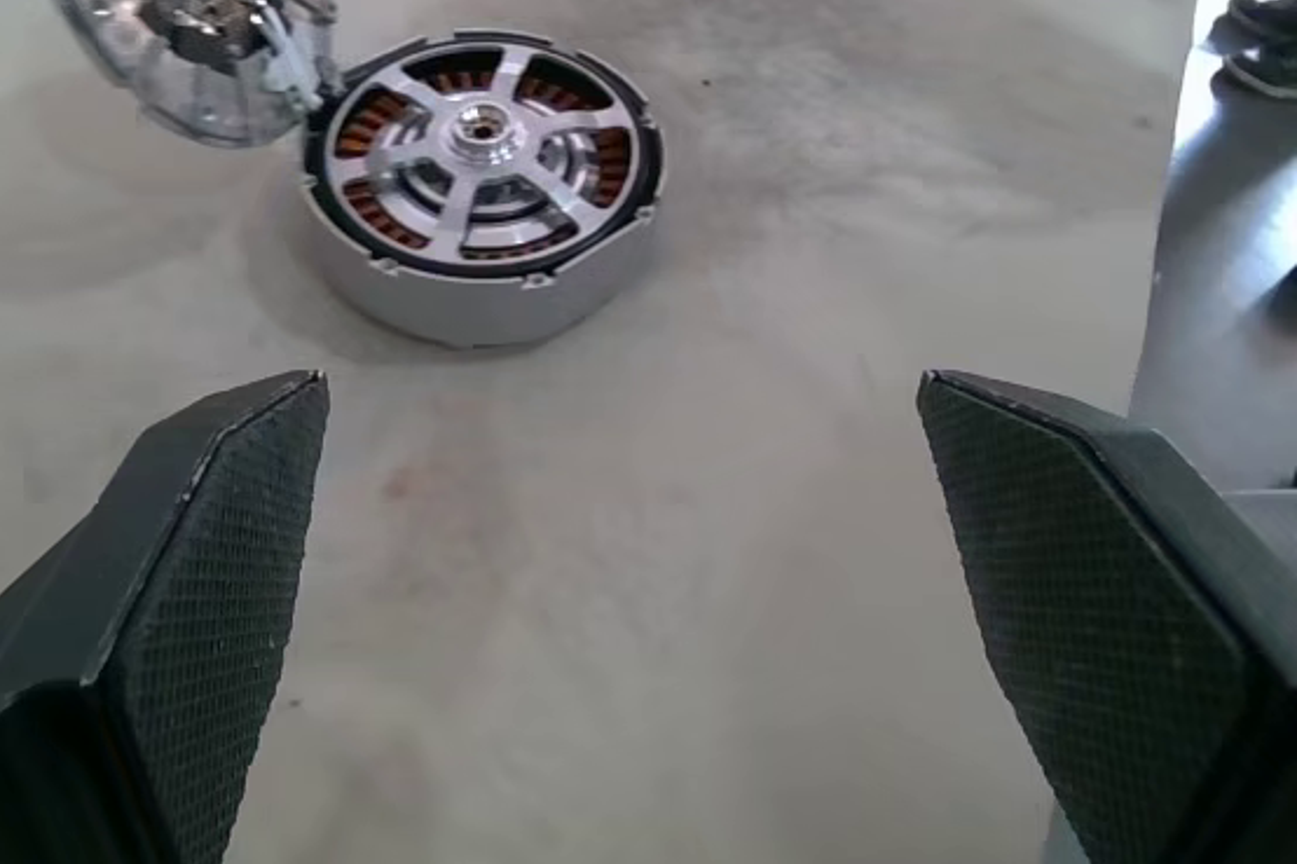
Operator: Edge to edge, how wide is the copper-wound motor housing? (in cm)
Robot: 8.8
